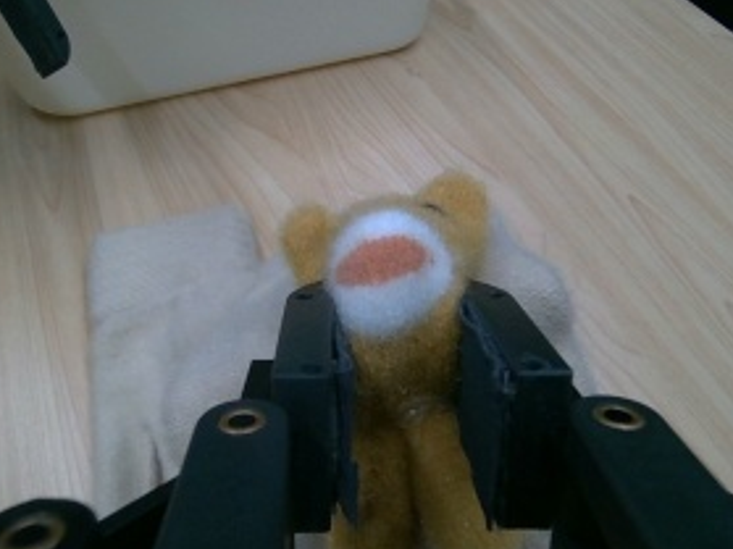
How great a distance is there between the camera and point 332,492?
7.3 centimetres

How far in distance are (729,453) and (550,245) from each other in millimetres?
121

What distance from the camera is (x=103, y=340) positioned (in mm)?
238

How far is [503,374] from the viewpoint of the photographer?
0.229 feet

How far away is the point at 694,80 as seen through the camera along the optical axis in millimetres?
396

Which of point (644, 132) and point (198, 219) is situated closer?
point (198, 219)

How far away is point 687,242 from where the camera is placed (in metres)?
0.308

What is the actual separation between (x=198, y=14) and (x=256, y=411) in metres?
0.303

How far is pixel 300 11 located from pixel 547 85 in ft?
0.546

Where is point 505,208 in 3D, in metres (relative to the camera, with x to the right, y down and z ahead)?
(0.075, -0.035, 0.313)

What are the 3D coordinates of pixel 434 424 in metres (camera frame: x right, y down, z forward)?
(0.010, 0.021, 0.082)

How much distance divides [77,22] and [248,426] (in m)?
0.298

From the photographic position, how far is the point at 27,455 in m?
0.217

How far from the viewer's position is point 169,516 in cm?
5.1

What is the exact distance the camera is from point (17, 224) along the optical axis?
0.928 feet

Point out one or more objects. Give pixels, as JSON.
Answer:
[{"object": "tan plush toy", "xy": [400, 290]}]

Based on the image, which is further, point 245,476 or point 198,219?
point 198,219

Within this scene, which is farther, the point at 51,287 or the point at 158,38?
the point at 158,38
